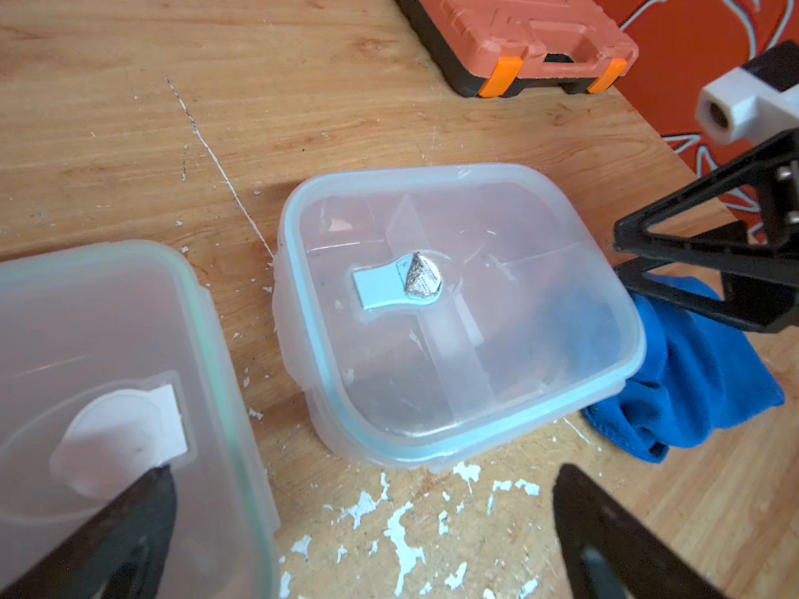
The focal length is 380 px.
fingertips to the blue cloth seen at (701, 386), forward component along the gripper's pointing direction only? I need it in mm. 129 mm
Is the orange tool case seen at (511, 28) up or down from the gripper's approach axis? up
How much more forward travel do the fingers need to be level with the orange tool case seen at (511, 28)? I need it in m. 0.380 m
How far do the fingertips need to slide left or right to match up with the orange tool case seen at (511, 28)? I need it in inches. 6.1 in to the right
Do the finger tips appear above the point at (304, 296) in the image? no
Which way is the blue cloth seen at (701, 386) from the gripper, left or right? right
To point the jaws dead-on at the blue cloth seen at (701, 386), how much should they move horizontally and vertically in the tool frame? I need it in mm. 229 mm to the right, 89 mm down
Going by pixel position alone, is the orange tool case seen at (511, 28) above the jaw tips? yes
